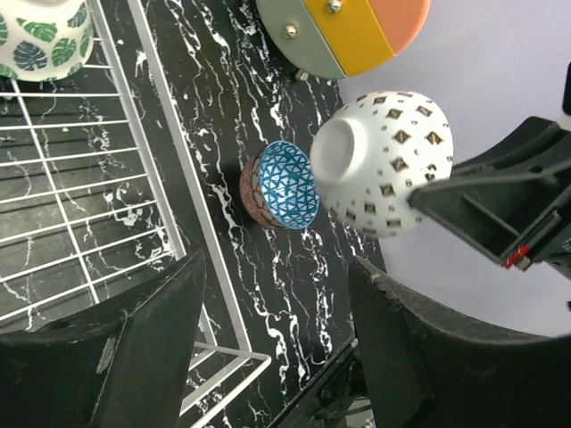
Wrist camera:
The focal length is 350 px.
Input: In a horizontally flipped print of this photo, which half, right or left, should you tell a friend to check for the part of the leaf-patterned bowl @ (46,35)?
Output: Right
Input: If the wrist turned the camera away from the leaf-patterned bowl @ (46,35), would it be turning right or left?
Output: Right
